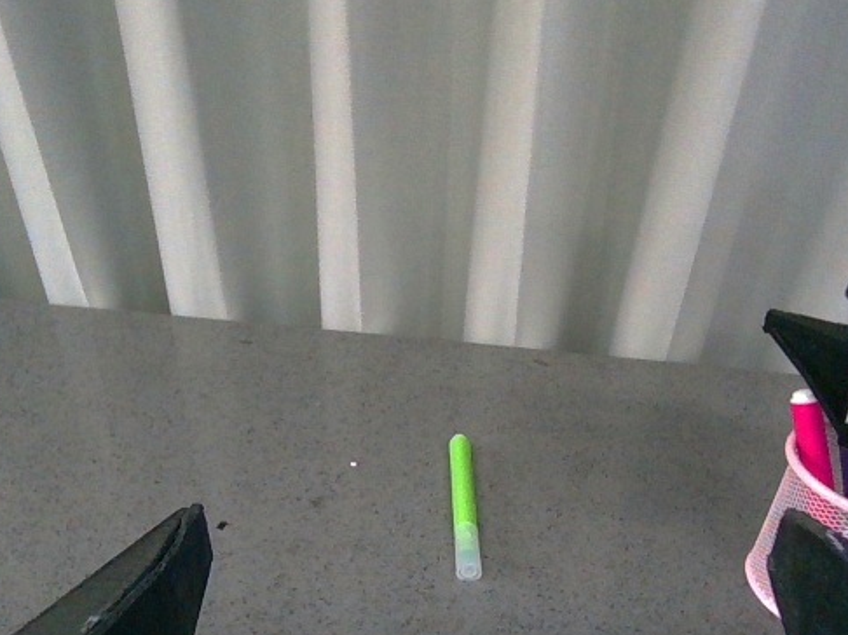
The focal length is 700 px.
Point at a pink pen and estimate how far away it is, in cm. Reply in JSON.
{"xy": [813, 435], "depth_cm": 37.2}
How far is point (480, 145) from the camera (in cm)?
60.4
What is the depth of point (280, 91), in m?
0.613
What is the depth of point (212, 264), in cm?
67.2
